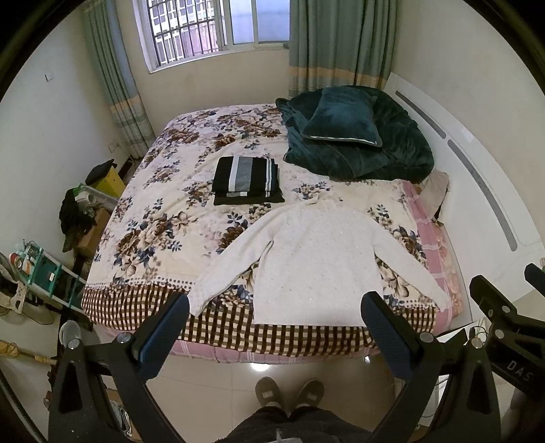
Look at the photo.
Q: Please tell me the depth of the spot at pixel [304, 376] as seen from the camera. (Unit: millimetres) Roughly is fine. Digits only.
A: 883
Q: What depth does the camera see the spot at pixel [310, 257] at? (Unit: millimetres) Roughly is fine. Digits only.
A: 755
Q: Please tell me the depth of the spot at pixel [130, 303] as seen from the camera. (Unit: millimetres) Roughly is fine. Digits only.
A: 653
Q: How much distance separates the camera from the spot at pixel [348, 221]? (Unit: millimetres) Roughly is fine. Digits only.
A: 842
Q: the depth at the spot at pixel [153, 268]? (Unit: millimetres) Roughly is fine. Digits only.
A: 752
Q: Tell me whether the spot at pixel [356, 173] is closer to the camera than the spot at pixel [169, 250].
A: nope
